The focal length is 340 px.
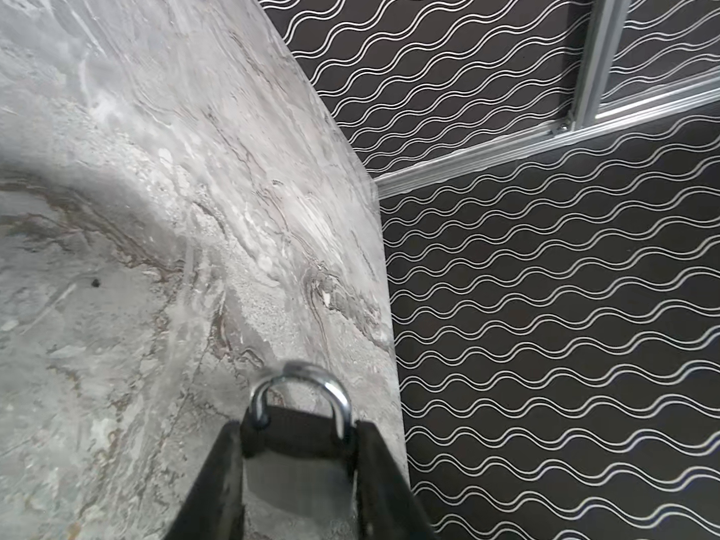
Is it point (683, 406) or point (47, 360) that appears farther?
point (683, 406)

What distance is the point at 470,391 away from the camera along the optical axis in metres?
0.662

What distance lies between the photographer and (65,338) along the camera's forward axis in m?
0.139

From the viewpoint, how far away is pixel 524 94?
0.652 m

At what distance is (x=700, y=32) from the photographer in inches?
22.64

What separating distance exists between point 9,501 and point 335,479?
13.3 cm

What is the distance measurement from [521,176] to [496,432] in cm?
45.8

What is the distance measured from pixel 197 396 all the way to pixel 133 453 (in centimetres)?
4.9

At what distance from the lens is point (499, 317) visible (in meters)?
0.679

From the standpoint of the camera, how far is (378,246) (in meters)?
0.703

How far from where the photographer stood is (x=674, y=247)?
24.50 inches

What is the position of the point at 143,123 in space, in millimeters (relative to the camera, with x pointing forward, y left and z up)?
(196, 141, 89)

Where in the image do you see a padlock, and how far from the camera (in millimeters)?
(299, 472), 87 millimeters

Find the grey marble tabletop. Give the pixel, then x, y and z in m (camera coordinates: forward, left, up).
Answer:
(36, 333), at (0.128, 0.140, -0.026)

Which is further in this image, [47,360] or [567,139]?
[567,139]

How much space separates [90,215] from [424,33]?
0.520 metres

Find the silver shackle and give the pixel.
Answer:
(300, 385)

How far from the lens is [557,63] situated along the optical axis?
601 mm

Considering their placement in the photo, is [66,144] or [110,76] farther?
[110,76]

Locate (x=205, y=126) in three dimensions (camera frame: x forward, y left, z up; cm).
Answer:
(25.4, 12.6, 10.9)
